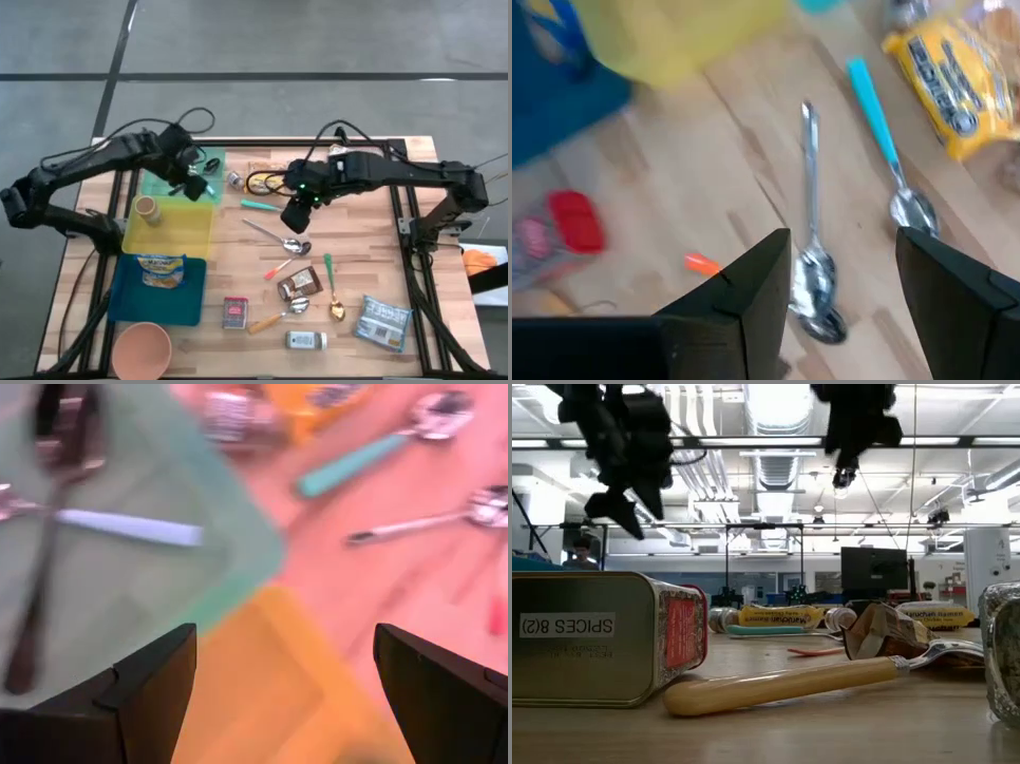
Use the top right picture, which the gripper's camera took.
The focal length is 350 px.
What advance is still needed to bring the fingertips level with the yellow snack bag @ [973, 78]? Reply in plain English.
Close to 21.3 centimetres.
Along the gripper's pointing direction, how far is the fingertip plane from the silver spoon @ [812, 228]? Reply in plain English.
About 20.1 centimetres along the axis.
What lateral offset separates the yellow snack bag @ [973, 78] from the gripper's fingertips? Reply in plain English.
12.3 centimetres to the right to line up with the yellow snack bag @ [973, 78].
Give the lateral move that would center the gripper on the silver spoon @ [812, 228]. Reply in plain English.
About 1.7 centimetres to the left.
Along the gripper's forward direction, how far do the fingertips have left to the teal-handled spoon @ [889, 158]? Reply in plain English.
21.6 centimetres from the fingertips.
